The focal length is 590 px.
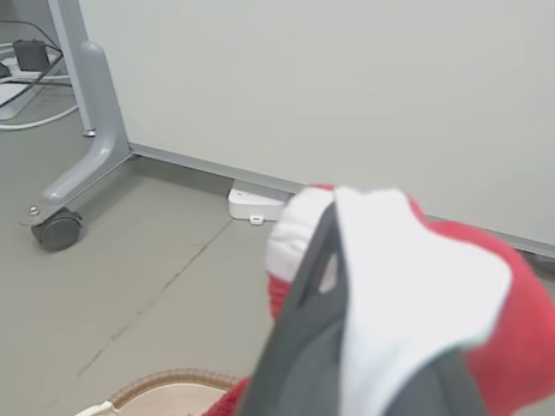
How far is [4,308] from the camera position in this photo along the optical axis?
0.82 metres

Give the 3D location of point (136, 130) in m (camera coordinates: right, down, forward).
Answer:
(-0.218, -0.123, 0.952)

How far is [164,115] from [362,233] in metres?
0.84

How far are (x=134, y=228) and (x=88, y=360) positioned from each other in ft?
0.79

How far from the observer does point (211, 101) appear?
2.742 feet

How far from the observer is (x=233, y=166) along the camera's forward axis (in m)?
0.89

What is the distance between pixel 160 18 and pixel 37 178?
1.341 feet

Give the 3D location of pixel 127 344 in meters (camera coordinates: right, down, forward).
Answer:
(-0.179, 0.165, 0.750)

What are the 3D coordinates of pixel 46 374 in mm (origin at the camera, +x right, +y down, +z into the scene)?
(-266, 193, 729)

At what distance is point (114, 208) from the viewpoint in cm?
96.9

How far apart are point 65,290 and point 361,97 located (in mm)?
471

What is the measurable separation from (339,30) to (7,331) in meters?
0.55

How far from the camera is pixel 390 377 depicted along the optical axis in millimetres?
65

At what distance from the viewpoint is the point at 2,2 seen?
1.76 metres

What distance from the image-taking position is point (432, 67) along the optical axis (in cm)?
64.4

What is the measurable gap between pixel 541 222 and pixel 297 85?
1.160 ft

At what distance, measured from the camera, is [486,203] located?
2.346ft

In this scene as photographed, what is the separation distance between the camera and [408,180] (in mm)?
751
